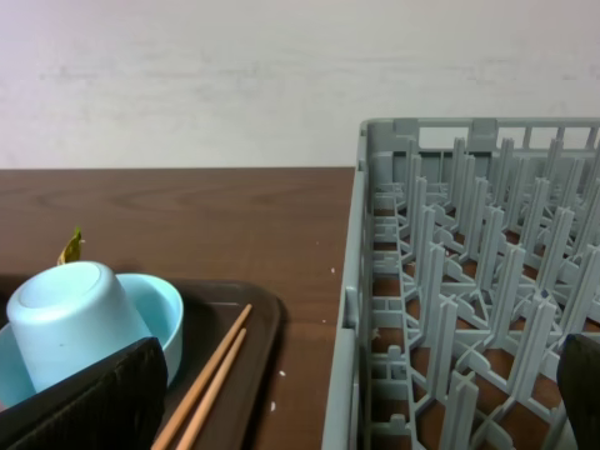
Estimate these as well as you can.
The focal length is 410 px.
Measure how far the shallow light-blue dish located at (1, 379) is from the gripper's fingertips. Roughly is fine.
27cm
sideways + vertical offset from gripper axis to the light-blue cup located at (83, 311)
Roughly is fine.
left: 16cm; down: 7cm
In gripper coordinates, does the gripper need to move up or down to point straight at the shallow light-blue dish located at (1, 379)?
down
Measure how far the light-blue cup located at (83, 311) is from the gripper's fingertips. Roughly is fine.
21cm
